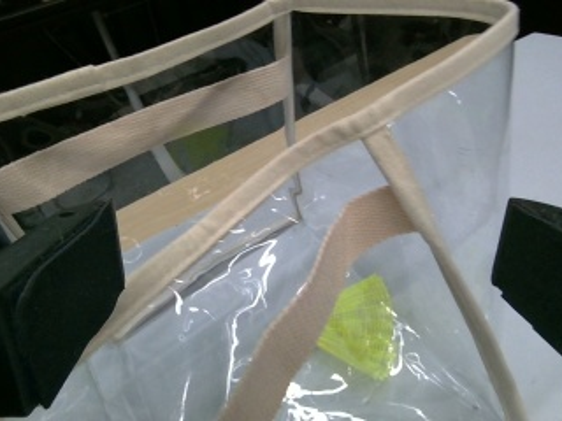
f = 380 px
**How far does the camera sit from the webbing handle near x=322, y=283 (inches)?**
5.5

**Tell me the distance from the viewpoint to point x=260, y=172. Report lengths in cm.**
14.7

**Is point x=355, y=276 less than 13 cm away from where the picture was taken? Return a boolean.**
False

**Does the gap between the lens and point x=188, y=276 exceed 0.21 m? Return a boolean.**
True

